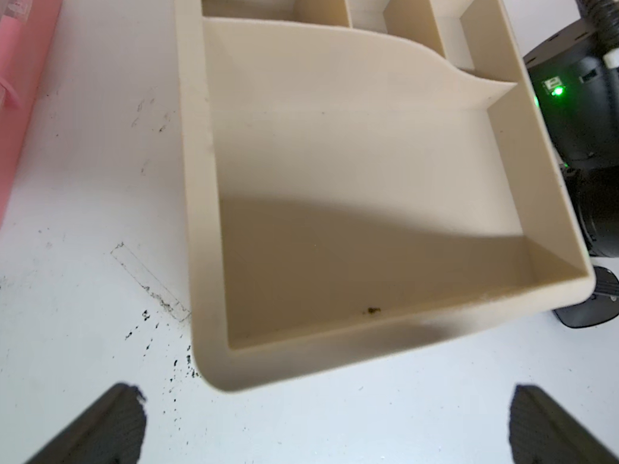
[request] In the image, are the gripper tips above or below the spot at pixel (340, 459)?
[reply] Above.
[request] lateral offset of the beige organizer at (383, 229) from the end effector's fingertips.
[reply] Right by 2.4 cm.
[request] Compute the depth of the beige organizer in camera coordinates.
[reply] 17.3 cm.
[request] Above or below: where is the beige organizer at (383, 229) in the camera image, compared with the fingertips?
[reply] Above.
